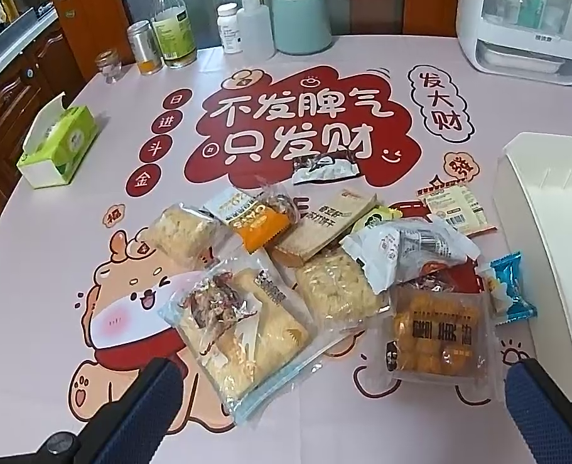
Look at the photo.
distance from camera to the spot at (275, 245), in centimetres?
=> 40.2 cm
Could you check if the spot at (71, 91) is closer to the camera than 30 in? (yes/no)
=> no
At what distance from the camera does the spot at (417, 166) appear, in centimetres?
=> 46.4 cm
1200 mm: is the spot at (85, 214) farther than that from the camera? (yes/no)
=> no
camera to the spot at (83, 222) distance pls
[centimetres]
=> 49.2 cm
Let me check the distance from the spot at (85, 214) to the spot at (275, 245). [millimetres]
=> 298 mm
